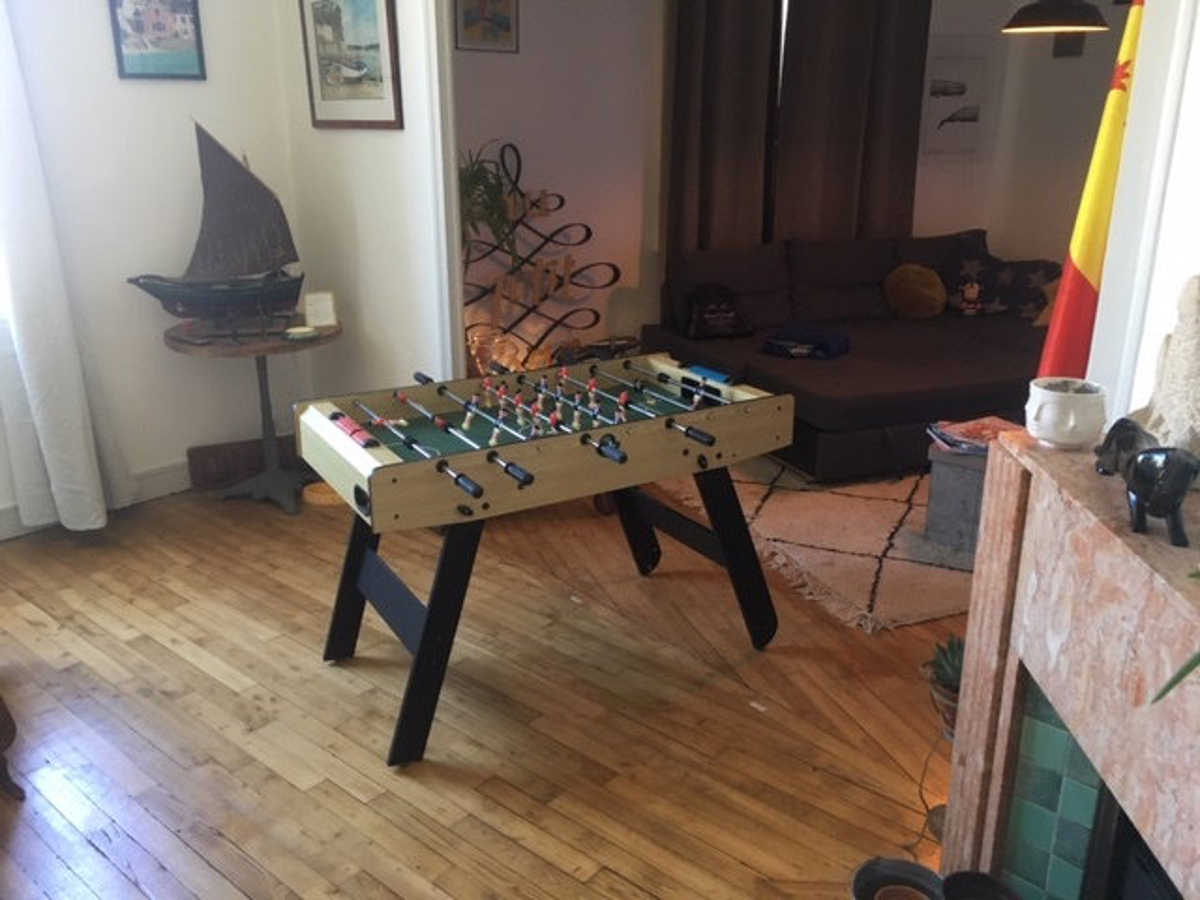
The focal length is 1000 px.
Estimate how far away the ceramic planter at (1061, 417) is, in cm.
145.7
